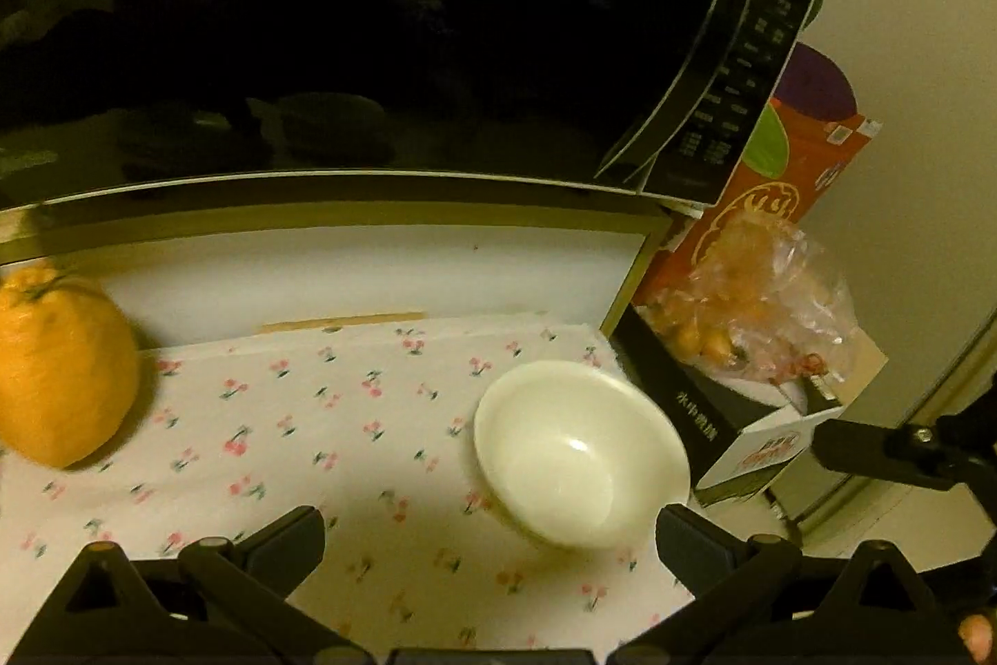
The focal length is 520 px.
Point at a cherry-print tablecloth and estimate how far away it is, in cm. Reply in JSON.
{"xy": [329, 419], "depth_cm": 27.8}
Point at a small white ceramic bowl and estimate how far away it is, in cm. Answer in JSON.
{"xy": [581, 454], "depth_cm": 30.3}
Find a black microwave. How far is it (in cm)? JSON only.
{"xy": [329, 53], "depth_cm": 16.9}
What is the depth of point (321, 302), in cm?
32.4
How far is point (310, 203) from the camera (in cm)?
27.3
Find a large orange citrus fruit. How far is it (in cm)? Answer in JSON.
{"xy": [53, 378], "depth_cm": 16.5}
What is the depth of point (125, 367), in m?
0.211
